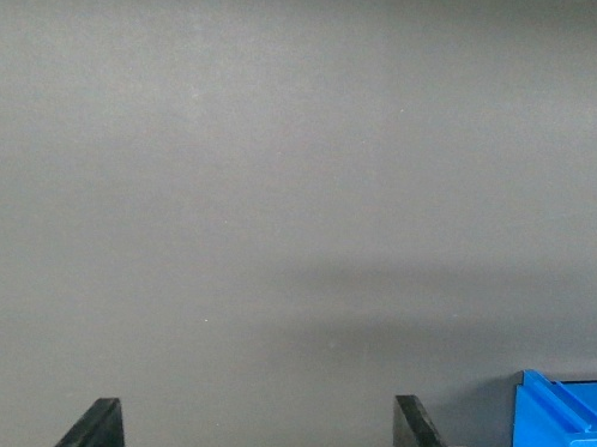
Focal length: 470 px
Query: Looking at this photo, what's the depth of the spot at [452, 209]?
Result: 21.7 inches
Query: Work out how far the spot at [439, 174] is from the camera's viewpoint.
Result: 21.5 inches
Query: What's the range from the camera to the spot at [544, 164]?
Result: 21.6 inches
